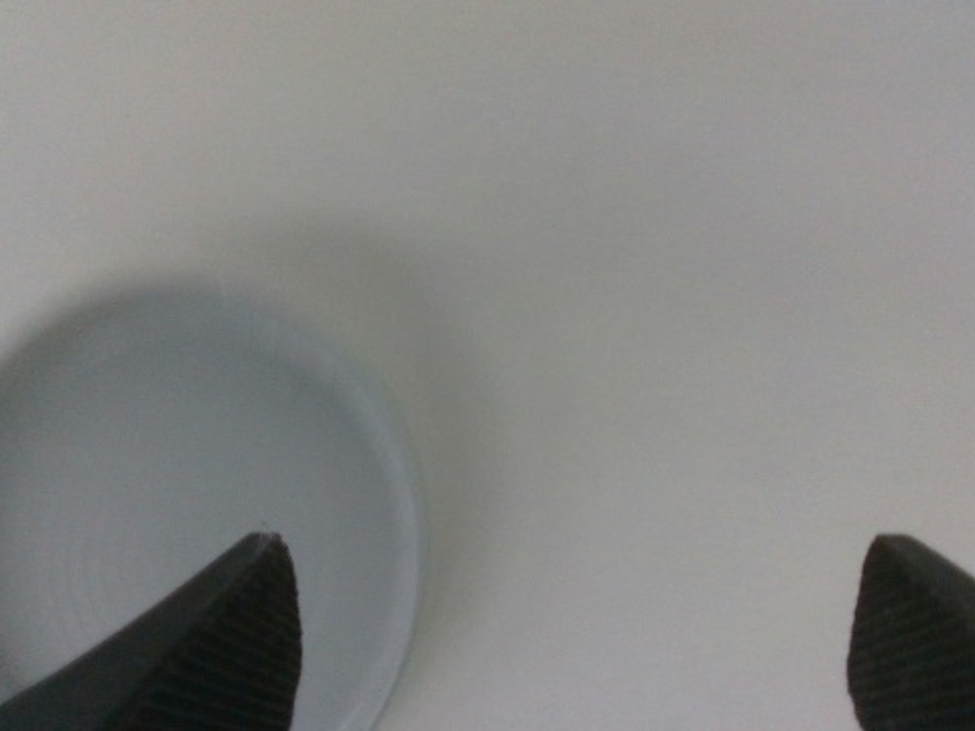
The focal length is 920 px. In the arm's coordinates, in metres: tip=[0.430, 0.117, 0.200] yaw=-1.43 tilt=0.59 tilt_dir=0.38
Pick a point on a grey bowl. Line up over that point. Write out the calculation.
Grey bowl: at (159, 508)
Spot straight below the gripper: (633, 595)
Gap right in the picture ≈ -0.170 m
Gap up in the picture ≈ 0.029 m
Picture right, in the arm's axes = (cos(yaw), sin(yaw)) = (cos(-1.43), sin(-1.43)) = (0.140, -0.990)
Picture up, in the arm's axes = (-sin(yaw), cos(yaw)) = (0.990, 0.140)
Move = gap right × picture right + gap up × picture up = -0.170 × (0.140, -0.990) + 0.029 × (0.990, 0.140) = (0.005, 0.172) m
Target = tip + move = (0.430, 0.117) + (0.005, 0.172) = (0.435, 0.289) m
Distance to move = √(0.005² + 0.172²) = 0.172 m
Already lined up (within 0.02 m)? 0.172 ≥ 0.02, so no
